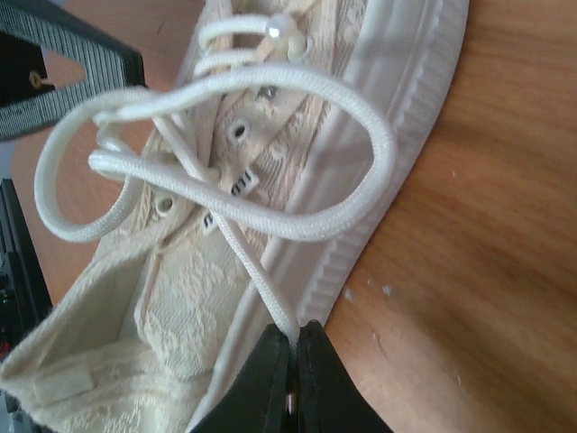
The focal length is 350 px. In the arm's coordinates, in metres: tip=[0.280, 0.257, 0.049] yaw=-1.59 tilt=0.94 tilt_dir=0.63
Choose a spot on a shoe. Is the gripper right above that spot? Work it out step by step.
Shoe: at (259, 142)
Going straight down, the gripper lands at: (365, 333)
Gap right in the image ≈ -0.006 m
Gap up in the image ≈ 0.057 m
Image right, in the arm's axes = (cos(yaw), sin(yaw)) = (cos(-1.59), sin(-1.59)) = (-0.019, -1.000)
Image up, in the arm's axes = (-sin(yaw), cos(yaw)) = (1.000, -0.019)
Move = gap right * image right + gap up * image up = -0.006 * (-0.019, -1.000) + 0.057 * (1.000, -0.019) = (0.057, 0.005) m
Goal = tip + move = (0.280, 0.257) + (0.057, 0.005) = (0.337, 0.262) m
Length of the move = sqrt(0.057^2 + 0.005^2) = 0.057 m
Lined up (within 0.02 m)? 0.057 >= 0.02, so no
